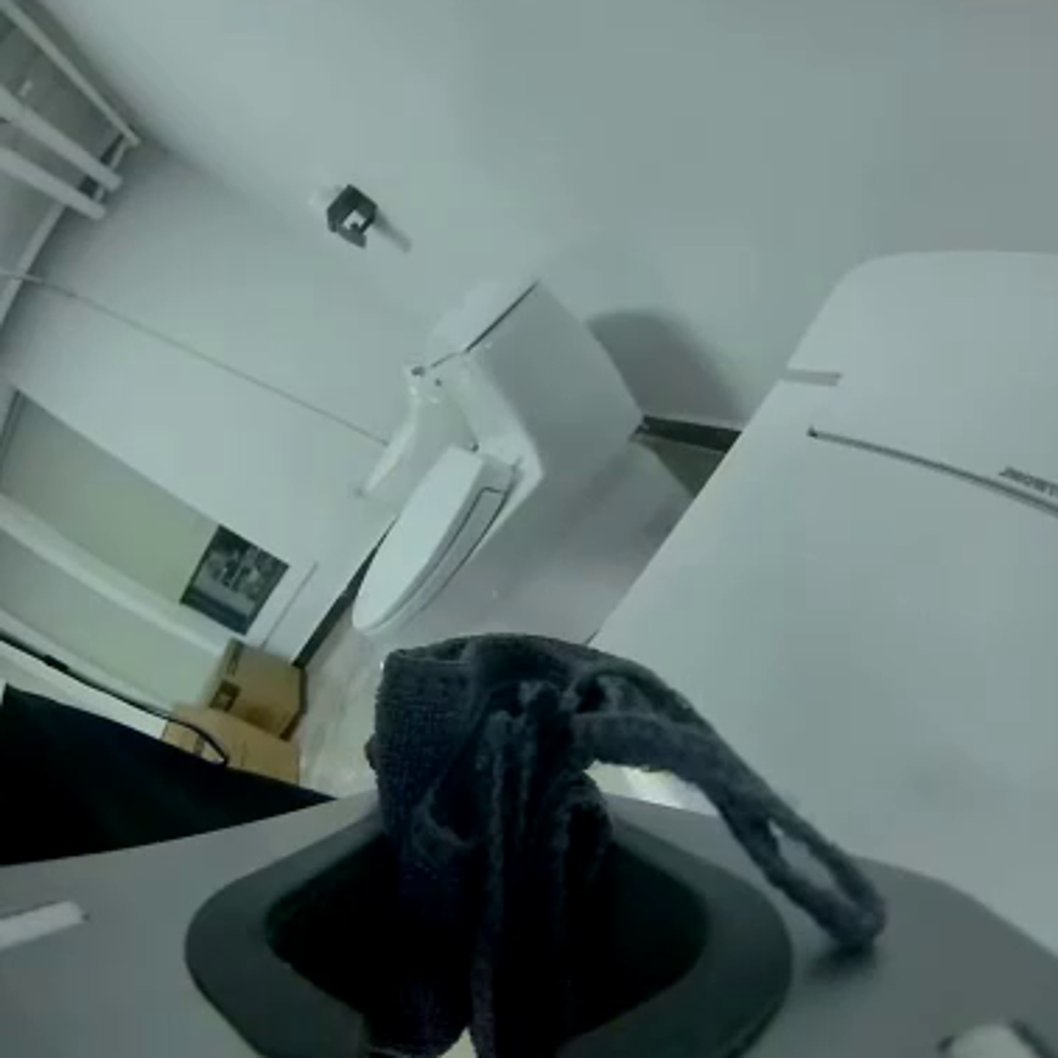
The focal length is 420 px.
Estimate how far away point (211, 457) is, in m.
2.022
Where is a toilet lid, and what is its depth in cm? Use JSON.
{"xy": [452, 508], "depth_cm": 72.0}
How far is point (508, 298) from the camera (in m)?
0.588
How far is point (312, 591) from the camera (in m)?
2.495
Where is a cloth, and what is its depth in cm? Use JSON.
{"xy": [482, 768], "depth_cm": 7.6}
